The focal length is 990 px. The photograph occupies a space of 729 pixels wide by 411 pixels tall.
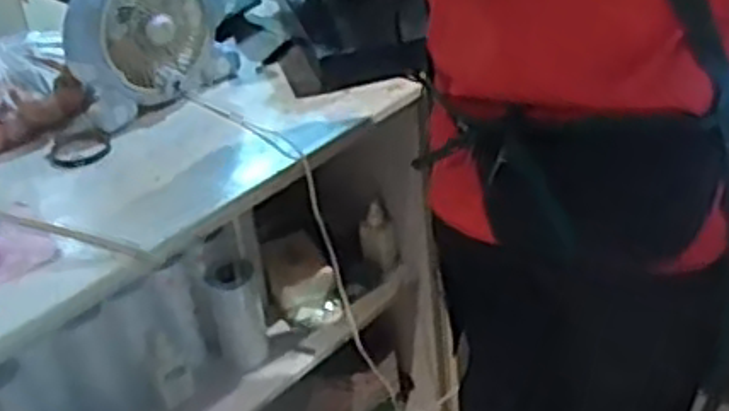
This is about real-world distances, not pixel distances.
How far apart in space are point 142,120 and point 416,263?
1.804ft

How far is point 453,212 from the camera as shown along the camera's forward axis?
1.122 metres

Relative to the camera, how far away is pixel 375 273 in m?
1.659

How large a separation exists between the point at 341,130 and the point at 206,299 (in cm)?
30.9

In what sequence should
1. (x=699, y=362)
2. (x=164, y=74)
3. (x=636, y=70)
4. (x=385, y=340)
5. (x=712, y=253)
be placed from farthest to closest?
(x=385, y=340) > (x=164, y=74) > (x=699, y=362) > (x=712, y=253) > (x=636, y=70)

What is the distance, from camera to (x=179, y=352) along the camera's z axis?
1.407m

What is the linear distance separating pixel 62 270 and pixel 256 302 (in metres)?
0.390

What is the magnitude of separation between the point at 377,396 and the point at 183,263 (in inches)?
20.40

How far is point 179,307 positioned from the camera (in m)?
1.378

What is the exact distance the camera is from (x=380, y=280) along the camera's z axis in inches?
65.65

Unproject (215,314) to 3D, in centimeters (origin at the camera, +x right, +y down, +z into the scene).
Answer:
(-21.4, 15.6, 142.8)

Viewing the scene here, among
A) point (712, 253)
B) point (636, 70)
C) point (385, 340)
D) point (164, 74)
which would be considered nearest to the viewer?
point (636, 70)

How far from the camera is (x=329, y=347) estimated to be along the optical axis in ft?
4.912

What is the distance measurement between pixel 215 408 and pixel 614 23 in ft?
2.802

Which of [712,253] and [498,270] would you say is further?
[498,270]

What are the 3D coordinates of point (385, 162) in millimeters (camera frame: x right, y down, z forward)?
(33, -66, 1526)

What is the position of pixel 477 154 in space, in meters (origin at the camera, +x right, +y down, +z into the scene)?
(0.120, -0.054, 1.050)

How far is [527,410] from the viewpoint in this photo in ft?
4.573

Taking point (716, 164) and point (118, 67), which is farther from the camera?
point (118, 67)

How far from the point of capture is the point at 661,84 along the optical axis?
3.116ft

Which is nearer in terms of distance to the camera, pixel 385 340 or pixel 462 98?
pixel 462 98

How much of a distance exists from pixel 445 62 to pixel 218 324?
58.9 cm

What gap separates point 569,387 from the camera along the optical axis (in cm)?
131.6
